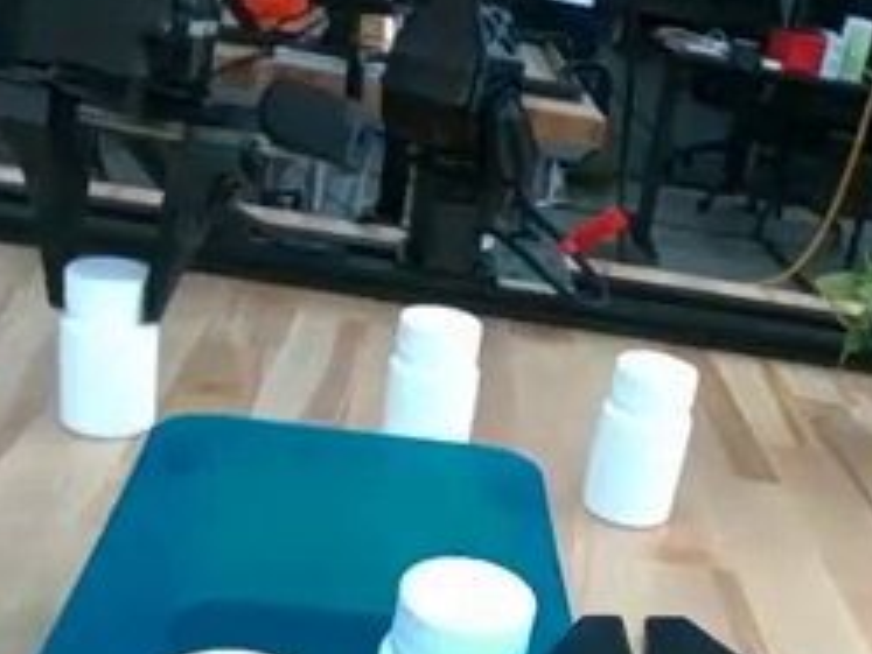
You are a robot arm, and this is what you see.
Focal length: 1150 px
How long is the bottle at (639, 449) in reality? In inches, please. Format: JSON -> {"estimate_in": 2.9}
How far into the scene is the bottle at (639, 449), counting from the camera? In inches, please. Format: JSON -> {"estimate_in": 19.1}
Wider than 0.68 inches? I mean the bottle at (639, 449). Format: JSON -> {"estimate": true}
